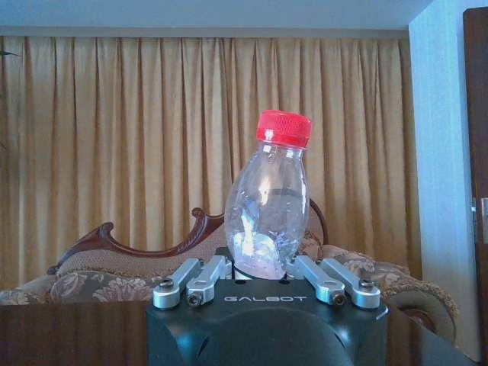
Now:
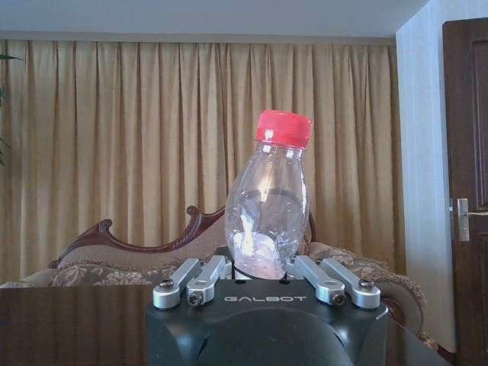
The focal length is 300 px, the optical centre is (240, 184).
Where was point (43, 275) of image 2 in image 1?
[41, 283]
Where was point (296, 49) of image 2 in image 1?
[303, 43]
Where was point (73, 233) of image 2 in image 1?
[73, 237]
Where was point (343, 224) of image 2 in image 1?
[354, 225]
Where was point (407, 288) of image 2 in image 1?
[438, 297]
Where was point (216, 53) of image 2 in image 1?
[220, 48]
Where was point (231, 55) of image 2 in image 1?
[236, 50]
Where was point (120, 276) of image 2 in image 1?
[122, 283]
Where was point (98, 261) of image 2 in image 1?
[99, 267]
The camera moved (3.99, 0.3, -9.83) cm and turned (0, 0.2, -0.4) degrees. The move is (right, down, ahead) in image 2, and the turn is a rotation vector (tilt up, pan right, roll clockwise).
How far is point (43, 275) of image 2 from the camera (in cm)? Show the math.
Match in image 1: (41, 283)
Lens distortion: small
Without the rotation = (41, 283) rotated by (0, -0.2, 0.4) degrees = (39, 282)
Disparity in y = 282 − 275 = 7 px, too small to triangulate
Depth by eye ≈ 170.9 cm
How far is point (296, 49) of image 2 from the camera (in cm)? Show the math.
Match in image 1: (303, 43)
Lens distortion: small
Without the rotation = (303, 43) rotated by (0, -0.2, 0.4) degrees = (303, 44)
Disparity in x = 303 − 296 = 7 px, too small to triangulate
Depth by eye ≈ 261.9 cm
